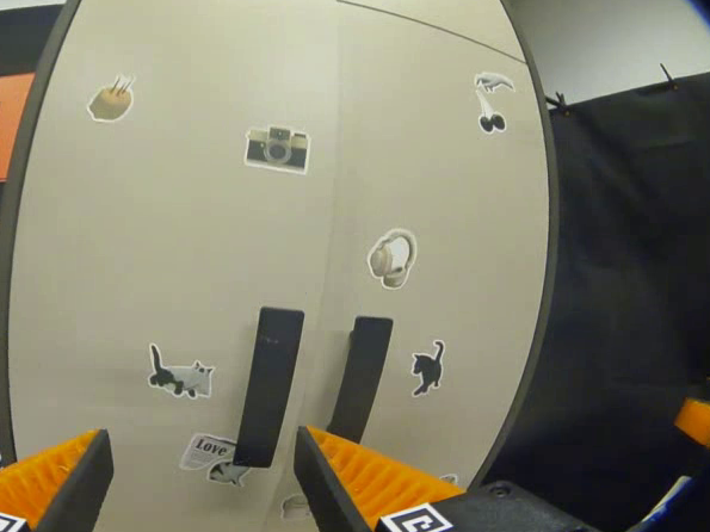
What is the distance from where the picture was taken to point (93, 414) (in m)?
0.233

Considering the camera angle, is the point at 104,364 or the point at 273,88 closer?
the point at 104,364

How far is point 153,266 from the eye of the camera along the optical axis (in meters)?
0.248

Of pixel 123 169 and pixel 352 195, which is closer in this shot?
pixel 123 169

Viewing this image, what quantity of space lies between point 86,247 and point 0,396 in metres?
0.182

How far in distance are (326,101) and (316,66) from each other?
42 millimetres

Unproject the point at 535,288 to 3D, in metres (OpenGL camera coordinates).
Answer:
(0.194, -0.027, -0.369)

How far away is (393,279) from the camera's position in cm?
30.9

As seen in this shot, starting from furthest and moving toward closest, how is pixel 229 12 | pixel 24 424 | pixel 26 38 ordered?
1. pixel 26 38
2. pixel 229 12
3. pixel 24 424

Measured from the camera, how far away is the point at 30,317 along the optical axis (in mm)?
212

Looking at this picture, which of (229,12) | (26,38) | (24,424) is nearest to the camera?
(24,424)

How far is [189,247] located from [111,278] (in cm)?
6.5

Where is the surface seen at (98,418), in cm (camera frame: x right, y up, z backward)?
(-19.3, -14.8, -23.5)

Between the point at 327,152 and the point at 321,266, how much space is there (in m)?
0.103

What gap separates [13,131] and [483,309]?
0.890 metres

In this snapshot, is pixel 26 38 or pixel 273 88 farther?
pixel 26 38

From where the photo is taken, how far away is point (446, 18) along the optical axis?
1.214ft

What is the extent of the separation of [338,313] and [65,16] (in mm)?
401

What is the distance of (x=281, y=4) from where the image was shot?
0.285 m

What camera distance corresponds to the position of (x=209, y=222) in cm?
26.2

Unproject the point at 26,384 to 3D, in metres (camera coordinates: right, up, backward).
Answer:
(-0.253, -0.120, -0.211)

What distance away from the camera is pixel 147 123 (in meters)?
0.242

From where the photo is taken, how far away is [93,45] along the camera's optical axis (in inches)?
8.57
